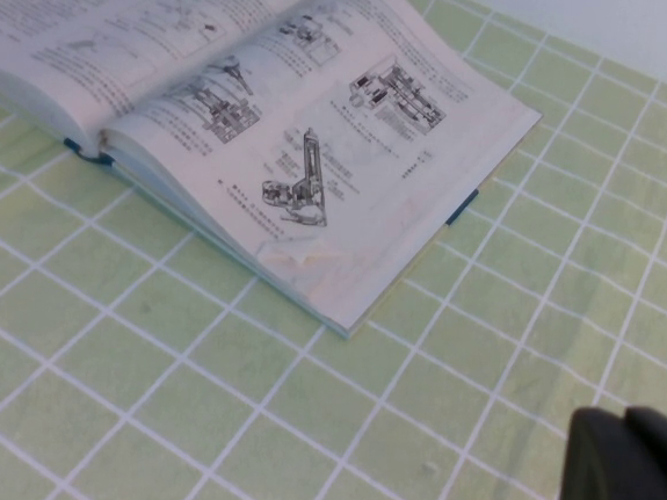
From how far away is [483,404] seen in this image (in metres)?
0.37

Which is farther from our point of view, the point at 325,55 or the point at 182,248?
the point at 325,55

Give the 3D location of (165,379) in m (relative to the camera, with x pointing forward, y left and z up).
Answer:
(0.353, 0.084, -0.065)

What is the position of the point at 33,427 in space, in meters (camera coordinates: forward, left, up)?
(0.327, 0.139, -0.082)

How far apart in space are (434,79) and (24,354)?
34.1 cm

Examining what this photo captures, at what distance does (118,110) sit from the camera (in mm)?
437

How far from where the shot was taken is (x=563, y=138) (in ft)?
1.74

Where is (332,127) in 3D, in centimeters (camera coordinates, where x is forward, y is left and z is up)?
(46.5, 0.1, 8.1)

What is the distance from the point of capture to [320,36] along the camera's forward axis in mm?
499

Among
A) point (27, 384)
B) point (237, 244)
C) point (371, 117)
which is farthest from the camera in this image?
point (371, 117)

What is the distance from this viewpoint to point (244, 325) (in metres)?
0.38

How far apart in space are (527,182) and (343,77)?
14.7cm

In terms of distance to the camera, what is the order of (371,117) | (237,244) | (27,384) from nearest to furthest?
1. (27,384)
2. (237,244)
3. (371,117)

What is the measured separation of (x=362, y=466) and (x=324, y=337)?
0.07 metres

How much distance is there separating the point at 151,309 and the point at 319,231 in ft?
0.35

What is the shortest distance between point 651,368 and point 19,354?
34.3cm

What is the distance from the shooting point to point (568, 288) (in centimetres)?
43.4

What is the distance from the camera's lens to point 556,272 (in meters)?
0.44

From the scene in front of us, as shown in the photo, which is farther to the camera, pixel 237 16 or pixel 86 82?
pixel 237 16

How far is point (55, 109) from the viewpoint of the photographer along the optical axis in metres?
0.43

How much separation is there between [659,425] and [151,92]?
0.40 meters

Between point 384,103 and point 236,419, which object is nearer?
point 236,419

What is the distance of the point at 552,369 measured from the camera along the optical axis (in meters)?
0.39
